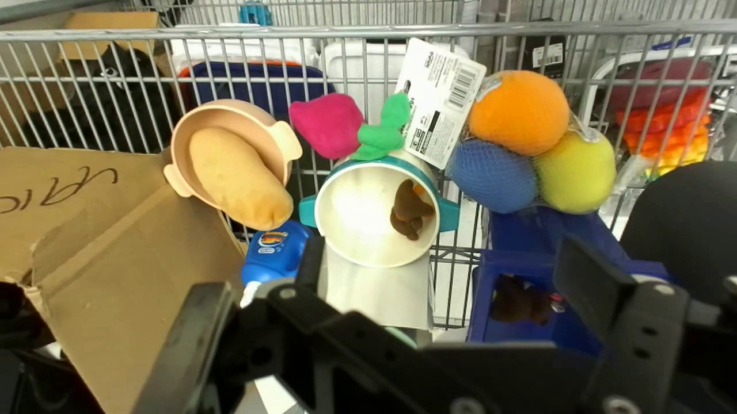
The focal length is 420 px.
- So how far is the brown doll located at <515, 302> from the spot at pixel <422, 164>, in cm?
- 19.6 centimeters.
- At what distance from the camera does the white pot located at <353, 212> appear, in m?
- 0.469 meters.
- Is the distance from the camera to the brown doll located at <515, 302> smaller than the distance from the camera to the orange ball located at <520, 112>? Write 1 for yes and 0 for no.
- 0
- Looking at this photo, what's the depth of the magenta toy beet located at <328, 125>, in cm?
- 39.8 centimeters.
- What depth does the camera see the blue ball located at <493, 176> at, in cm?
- 36.9 centimeters.
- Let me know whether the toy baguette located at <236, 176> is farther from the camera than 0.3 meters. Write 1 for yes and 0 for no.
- 1
